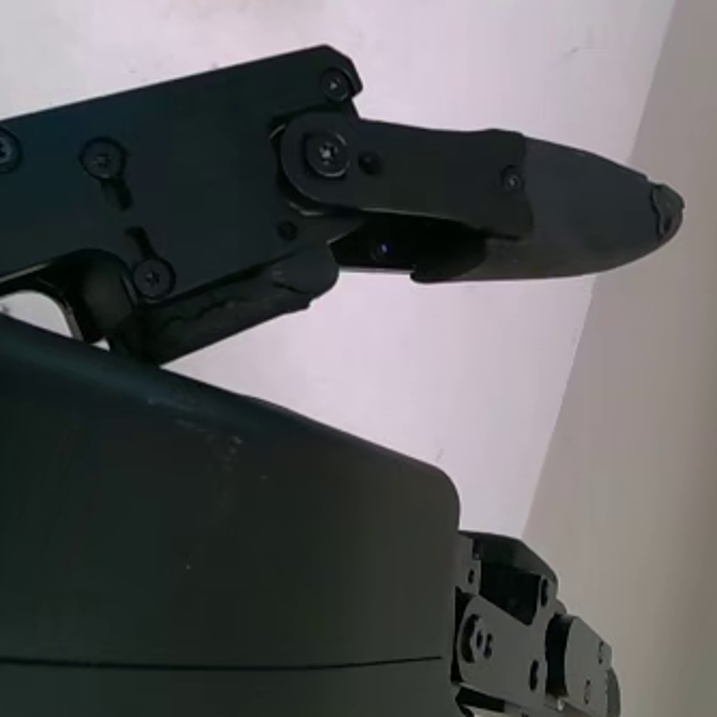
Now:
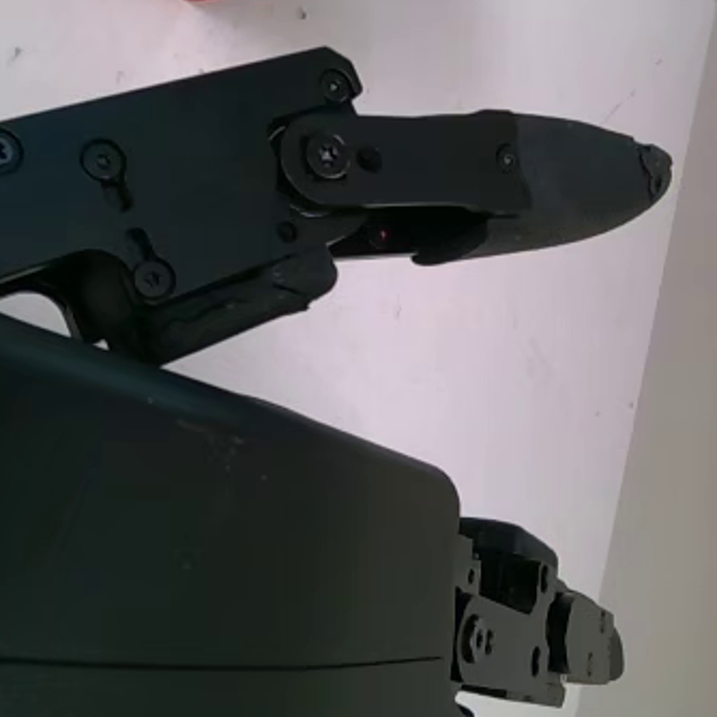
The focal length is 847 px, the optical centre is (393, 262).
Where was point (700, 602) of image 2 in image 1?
[633, 533]
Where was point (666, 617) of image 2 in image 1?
[601, 546]
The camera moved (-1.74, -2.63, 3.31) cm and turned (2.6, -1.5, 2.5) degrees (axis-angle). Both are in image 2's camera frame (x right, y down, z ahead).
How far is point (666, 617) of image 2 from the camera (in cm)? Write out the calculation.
Same point in image 1: (601, 546)
Lens distortion: small
With the camera's turn undone = (601, 546) rotated by (-2.6, 1.5, -2.5) degrees = (642, 581)
Parallax in y = 581 − 617 = -36 px
Pixels from centre = 581 − 262 = 319 px
Depth = (focal length × move down − pixels from centre × move ahead) / parallax = (847 × (-2.63) − 319 × 3.31) / (-36) = (-2227.61 − 1055.89) / (-36) = -3283.5 / (-36) = 91.2 cm
